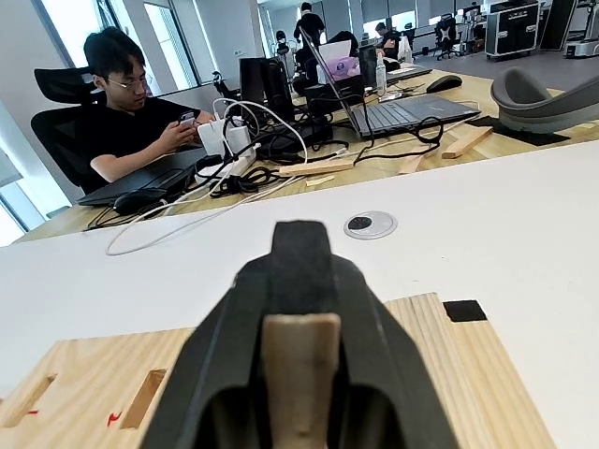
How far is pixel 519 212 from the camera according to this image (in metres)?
0.258

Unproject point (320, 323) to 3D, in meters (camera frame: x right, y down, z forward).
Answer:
(0.005, 0.018, 0.062)

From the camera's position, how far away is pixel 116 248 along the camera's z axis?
42.0 centimetres

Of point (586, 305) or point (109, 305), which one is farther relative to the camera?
point (109, 305)

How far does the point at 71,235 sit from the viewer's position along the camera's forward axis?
1.732ft

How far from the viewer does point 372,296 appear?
0.074 metres

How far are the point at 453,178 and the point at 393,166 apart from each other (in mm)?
111

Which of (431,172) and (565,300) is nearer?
(565,300)

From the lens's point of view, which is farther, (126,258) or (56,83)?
(56,83)

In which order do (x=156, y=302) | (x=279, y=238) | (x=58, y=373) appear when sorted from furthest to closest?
(x=156, y=302) → (x=58, y=373) → (x=279, y=238)

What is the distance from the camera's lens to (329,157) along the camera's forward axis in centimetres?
55.8

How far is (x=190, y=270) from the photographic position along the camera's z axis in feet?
1.042

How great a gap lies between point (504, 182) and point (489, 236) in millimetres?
104

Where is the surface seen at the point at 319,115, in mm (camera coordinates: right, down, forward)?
(60, -366, 831)

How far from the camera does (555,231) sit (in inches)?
8.92

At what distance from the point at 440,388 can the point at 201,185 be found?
0.540 meters

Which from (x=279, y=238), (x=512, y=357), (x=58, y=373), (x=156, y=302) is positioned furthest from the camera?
(x=156, y=302)

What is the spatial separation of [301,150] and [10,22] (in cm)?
164.2

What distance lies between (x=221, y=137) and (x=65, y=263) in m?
0.388

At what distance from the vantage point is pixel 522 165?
328mm

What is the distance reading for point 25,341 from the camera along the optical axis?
282mm

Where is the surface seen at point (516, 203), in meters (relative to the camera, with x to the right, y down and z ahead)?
(0.207, -0.035, 0.271)

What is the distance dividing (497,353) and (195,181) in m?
0.658
